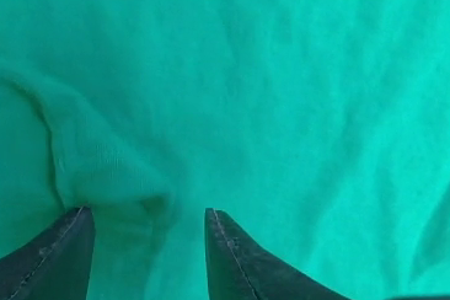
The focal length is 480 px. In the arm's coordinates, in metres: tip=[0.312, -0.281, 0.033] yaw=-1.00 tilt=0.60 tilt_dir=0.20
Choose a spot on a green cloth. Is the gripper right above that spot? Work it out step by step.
Green cloth: pixel (304, 48)
Spot straight below the gripper: (141, 204)
Error right in the image ≈ 0.055 m
Error up in the image ≈ 0.048 m
Image right, in the arm's axes = (cos(yaw), sin(yaw)) = (cos(-1.00), sin(-1.00)) = (0.540, -0.841)
Image up, in the arm's axes = (-sin(yaw), cos(yaw)) = (0.841, 0.540)
Move = error right × image right + error up × image up = 0.055 × (0.540, -0.841) + 0.048 × (0.841, 0.540) = (0.070, -0.020) m
Goal = tip + move = (0.312, -0.281) + (0.070, -0.020) = (0.382, -0.301) m
Distance to move = √(0.070² + (-0.020)²) = 0.073 m
Lined up (within 0.02 m)? 0.073 ≥ 0.02, so no
